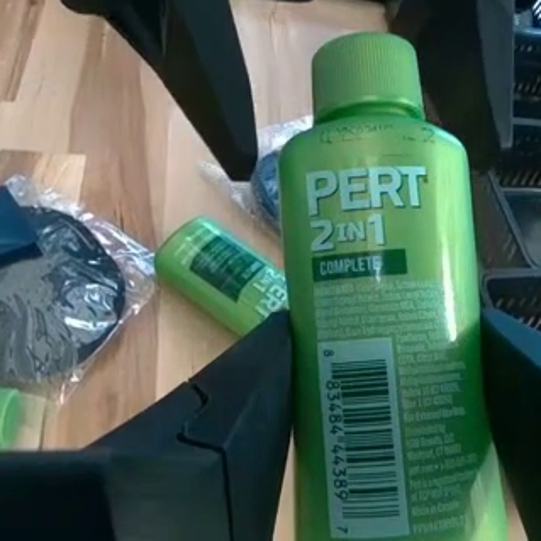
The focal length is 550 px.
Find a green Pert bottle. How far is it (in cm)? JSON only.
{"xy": [395, 455], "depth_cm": 8.9}
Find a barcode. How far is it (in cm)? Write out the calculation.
Location: (367, 489)
Opposite edges: (324, 442), (398, 436)
Apparent size = √((398 − 324)² + (442 − 436)²) = 74 px
Actual size ≈ 1.2 cm
Distance = focal length × actual size / apparent size = 550 × 1.2 / 74 = 8.9 cm
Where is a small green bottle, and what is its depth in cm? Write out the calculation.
Location: (207, 267)
Opposite edges: (201, 306), (244, 246)
Apparent size = √((244 − 201)² + (306 − 246)²) = 74 px
Actual size ≈ 3.5 cm
Distance = focal length × actual size / apparent size = 550 × 3.5 / 74 = 26.0 cm
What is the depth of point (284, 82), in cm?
39.9
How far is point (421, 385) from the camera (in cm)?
9.0
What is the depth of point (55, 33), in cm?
36.8
